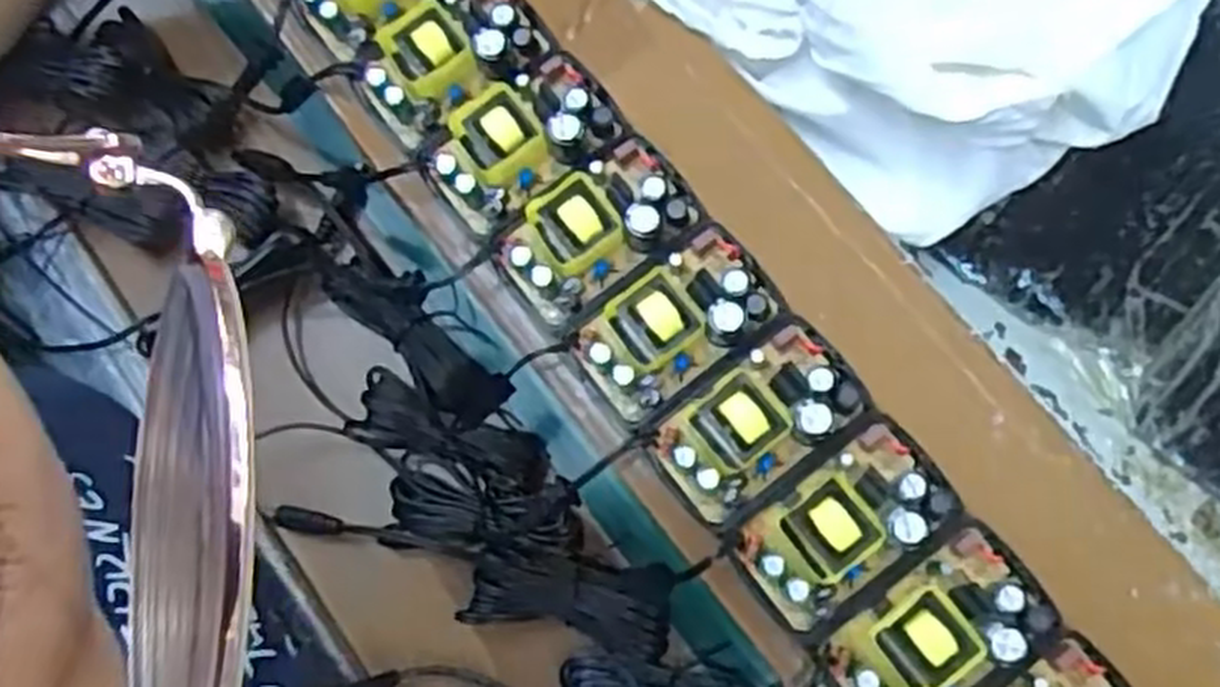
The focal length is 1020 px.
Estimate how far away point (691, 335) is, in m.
0.327
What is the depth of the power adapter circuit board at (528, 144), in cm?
35.5
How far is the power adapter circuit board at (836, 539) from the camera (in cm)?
31.7
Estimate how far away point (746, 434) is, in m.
0.316
